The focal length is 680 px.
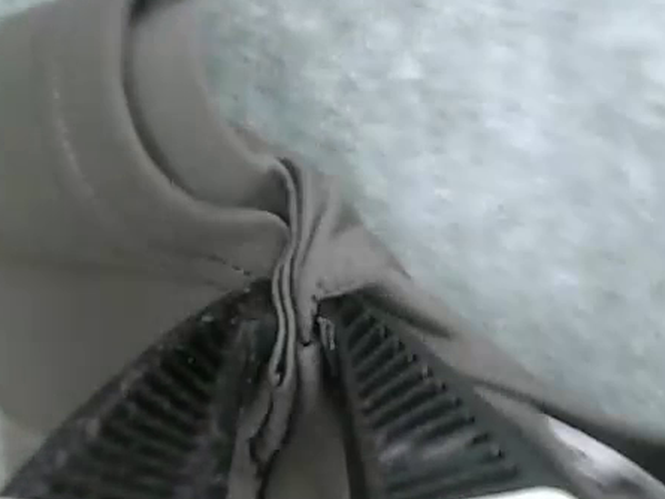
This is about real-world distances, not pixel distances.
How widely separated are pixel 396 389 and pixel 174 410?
0.033 m

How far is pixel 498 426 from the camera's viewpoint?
9.5cm

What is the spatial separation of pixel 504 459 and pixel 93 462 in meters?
0.053

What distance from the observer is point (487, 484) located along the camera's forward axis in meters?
0.086

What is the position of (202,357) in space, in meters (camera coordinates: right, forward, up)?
(-0.021, 0.109, -0.017)

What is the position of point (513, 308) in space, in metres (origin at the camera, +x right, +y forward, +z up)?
(0.042, 0.157, -0.014)

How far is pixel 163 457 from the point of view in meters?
0.091

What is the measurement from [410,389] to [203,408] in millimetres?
31

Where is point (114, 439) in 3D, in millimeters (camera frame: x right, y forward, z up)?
(-29, 91, -25)

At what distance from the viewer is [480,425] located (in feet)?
0.313

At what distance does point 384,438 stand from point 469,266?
0.066 metres

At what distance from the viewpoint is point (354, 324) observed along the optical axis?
0.118m

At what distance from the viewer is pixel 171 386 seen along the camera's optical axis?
102 mm

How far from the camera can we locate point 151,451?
0.091 metres

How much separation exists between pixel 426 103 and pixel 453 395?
0.214 feet

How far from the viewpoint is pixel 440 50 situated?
0.449ft

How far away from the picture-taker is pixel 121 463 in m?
0.089
